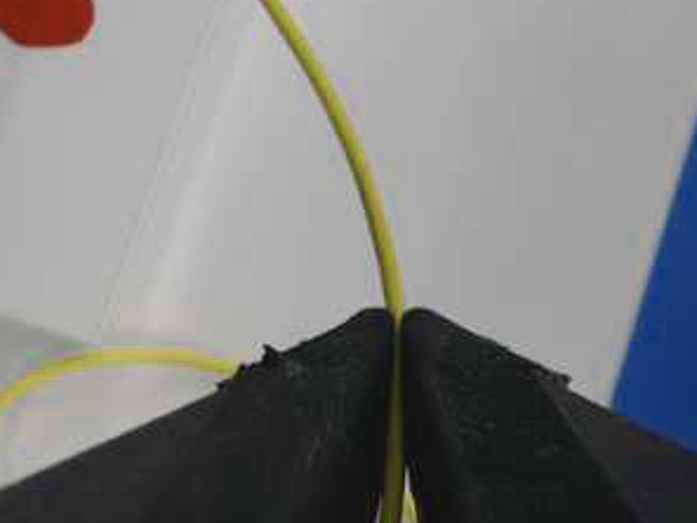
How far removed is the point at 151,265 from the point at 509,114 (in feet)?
0.22

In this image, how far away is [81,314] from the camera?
234 millimetres

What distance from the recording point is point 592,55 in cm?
26.8

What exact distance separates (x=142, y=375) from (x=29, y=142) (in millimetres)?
44

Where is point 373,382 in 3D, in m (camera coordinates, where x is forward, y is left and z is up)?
(0.148, -0.002, -0.012)

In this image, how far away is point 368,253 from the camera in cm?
26.0

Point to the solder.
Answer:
(321,93)

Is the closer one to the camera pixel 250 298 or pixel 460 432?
pixel 460 432

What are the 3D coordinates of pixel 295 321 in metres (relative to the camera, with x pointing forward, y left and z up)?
(0.257, 0.009, -0.010)

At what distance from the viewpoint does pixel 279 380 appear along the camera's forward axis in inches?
4.90

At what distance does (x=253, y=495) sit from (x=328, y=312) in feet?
0.56

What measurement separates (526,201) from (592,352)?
0.095ft

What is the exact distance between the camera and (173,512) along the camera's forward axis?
0.08 metres

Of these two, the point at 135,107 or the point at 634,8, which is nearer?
the point at 135,107

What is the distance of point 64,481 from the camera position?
91mm

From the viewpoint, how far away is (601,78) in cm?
26.8

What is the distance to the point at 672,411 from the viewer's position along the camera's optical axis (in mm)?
275

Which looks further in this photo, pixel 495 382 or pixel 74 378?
pixel 74 378
